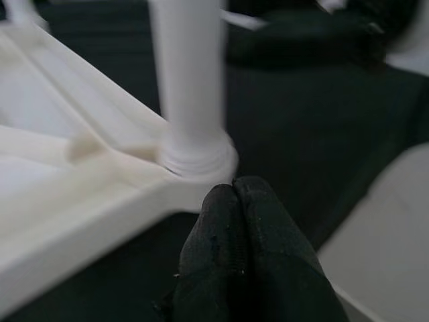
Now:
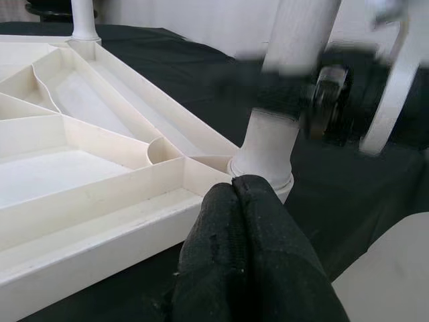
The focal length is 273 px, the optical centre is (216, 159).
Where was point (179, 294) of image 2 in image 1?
on the gripper
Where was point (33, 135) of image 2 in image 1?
out of view
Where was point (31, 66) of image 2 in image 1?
out of view
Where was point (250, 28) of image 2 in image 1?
out of view
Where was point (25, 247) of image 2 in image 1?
out of view
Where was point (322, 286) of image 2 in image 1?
on the gripper
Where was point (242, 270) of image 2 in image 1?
on the gripper
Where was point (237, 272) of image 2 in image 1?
on the gripper
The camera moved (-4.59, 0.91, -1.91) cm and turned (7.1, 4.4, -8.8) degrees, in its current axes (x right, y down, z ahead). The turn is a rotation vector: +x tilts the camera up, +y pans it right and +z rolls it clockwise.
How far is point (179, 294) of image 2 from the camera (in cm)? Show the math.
Match in image 1: it moves with the camera, so can't triangulate
Depth ~ 6.0 cm
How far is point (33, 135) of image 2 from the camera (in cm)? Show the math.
Match in image 1: out of view, so can't triangulate
Depth ~ 24.9 cm
